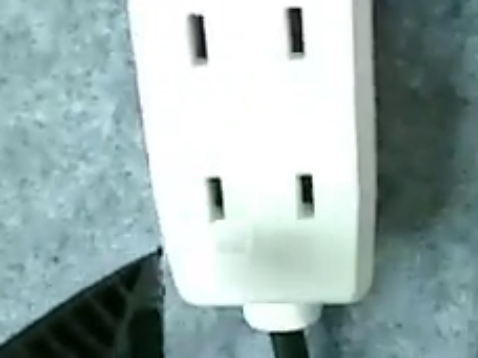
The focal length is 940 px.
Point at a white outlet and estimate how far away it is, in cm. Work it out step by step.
Location: (252, 122)
Edge pixels: (144, 133), (374, 127)
Span in the image = sqrt((374 - 144)**2 + (133 - 127)**2) = 230 px
Actual span ~ 3.0 cm
Distance = focal length * actual span / span in the image = 940 * 3.0 / 230 = 12.3 cm
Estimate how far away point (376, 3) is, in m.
0.131
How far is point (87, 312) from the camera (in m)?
0.117
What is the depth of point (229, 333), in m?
0.156
